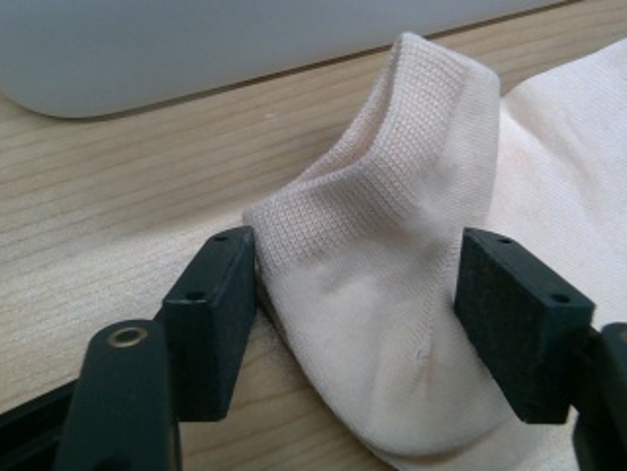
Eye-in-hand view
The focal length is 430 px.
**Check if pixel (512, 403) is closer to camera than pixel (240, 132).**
Yep

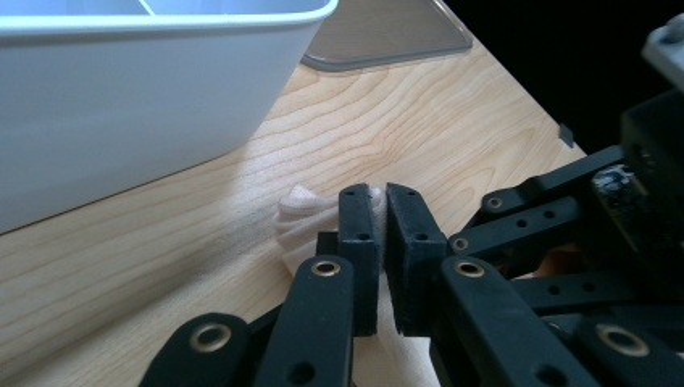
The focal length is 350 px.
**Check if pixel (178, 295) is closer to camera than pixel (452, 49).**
Yep

